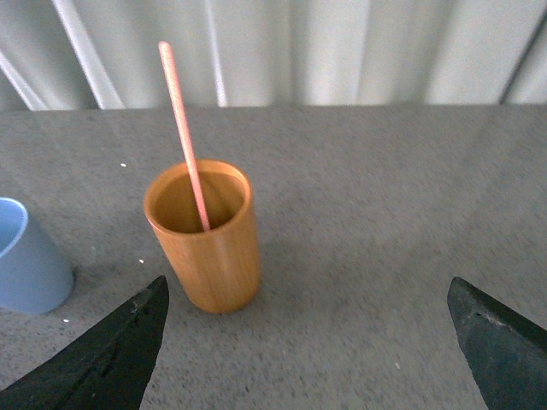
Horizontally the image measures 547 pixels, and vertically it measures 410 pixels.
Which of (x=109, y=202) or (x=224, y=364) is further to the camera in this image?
(x=109, y=202)

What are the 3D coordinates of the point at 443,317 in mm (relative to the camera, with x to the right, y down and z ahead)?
(161, 103, 321)

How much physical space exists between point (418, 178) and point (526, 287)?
0.168m

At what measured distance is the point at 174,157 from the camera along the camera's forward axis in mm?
479

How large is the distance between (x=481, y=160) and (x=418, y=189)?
0.368ft

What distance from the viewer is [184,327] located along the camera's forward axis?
32.3 centimetres

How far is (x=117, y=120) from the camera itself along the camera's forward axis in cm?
54.2

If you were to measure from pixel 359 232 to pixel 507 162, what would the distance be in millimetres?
242

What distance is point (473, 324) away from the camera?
0.088 metres

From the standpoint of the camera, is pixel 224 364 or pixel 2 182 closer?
pixel 224 364

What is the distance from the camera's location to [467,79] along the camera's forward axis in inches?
20.39

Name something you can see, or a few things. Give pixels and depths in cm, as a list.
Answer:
- holder (207, 243): 23.6 cm
- chopstick (183, 129): 26.3 cm
- blue cup (26, 260): 27.7 cm

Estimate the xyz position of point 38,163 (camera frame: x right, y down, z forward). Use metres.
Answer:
(-0.340, -0.066, 0.486)

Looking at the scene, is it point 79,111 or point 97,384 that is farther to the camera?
point 79,111

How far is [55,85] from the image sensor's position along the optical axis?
1.771ft

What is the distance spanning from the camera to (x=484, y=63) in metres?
0.497

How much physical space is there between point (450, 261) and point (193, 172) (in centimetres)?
27.9

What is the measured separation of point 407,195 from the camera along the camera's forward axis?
418 mm
